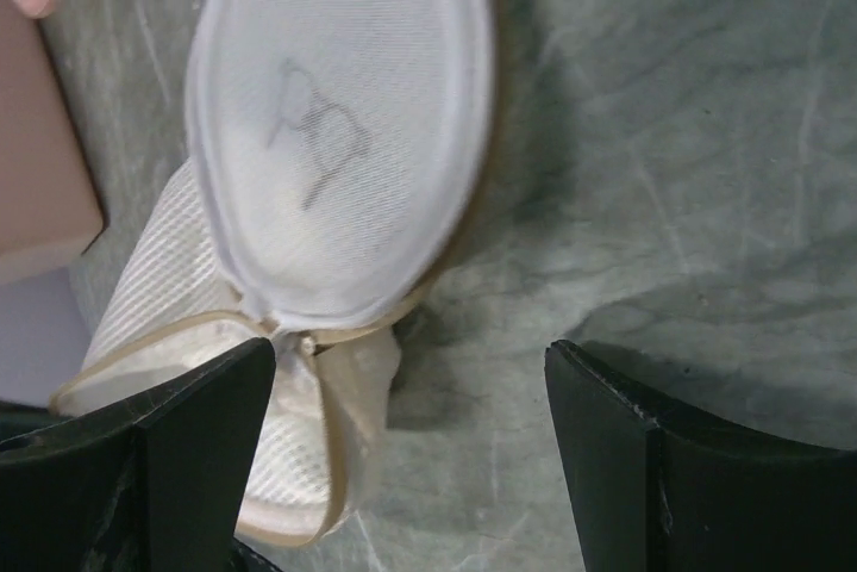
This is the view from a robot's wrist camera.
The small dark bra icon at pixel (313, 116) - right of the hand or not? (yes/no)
no
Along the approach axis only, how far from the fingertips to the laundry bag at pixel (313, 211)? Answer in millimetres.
60mm along the approach axis.
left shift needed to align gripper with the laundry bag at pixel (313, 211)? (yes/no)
yes
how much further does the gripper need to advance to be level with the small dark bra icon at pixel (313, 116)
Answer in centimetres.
That'd be 8.3cm.
